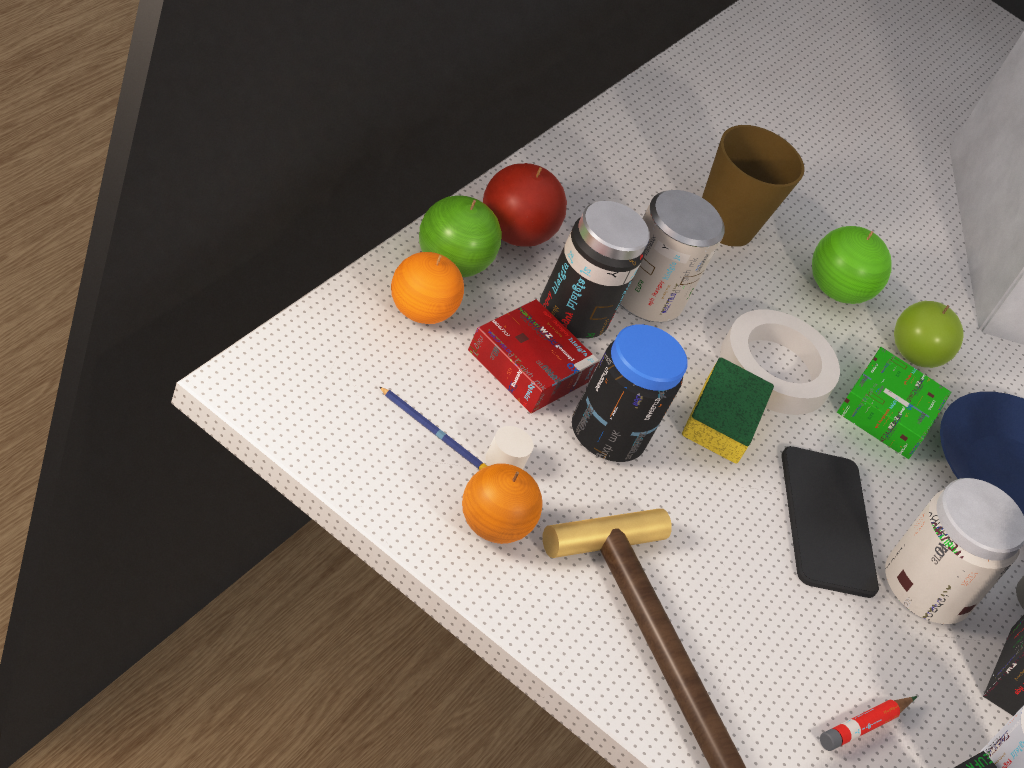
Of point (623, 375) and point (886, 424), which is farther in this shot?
point (886, 424)

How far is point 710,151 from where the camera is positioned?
1946 mm

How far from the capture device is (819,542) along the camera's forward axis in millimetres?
1595

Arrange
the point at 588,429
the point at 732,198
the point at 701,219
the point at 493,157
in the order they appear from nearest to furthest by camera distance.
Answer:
the point at 588,429 < the point at 701,219 < the point at 732,198 < the point at 493,157

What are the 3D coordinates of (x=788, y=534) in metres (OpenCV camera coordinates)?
(0.243, 0.132, 1.601)

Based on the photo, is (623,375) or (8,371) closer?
(623,375)

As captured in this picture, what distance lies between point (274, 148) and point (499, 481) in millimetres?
367

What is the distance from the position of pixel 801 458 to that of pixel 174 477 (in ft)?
2.162

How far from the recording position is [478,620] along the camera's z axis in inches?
56.34

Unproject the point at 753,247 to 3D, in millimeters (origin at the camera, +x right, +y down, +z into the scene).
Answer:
(246, -139, 1858)

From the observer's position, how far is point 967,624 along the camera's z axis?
159.7cm

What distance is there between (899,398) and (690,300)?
8.66 inches

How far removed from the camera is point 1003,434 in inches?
69.98

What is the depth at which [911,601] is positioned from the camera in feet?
5.159

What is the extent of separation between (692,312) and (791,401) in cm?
13.8

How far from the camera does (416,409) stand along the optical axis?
156.1 centimetres

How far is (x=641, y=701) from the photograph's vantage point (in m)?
1.428
